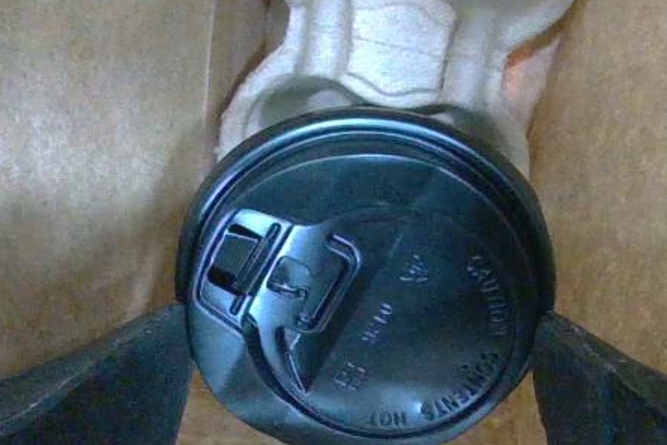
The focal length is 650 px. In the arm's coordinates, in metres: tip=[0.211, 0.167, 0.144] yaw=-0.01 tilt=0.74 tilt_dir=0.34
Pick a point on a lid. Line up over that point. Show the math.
Lid: pixel (367, 275)
Going straight down, the gripper lands at: (359, 319)
Error right in the picture ≈ 0.000 m
Error up in the picture ≈ 0.015 m
Picture right, in the arm's axes = (cos(yaw), sin(yaw)) = (cos(-0.01), sin(-0.01)) = (1.000, -0.010)
Picture up, in the arm's axes = (-sin(yaw), cos(yaw)) = (0.010, 1.000)
Move = error right × picture right + error up × picture up = 0.000 × (1.000, -0.010) + 0.015 × (0.010, 1.000) = (0.000, 0.015) m
Goal = tip + move = (0.211, 0.167) + (0.000, 0.015) = (0.211, 0.182) m
Length of the move = √(0.000² + 0.015²) = 0.015 m
Already lined up (within 0.02 m)? 0.015 < 0.02, so yes
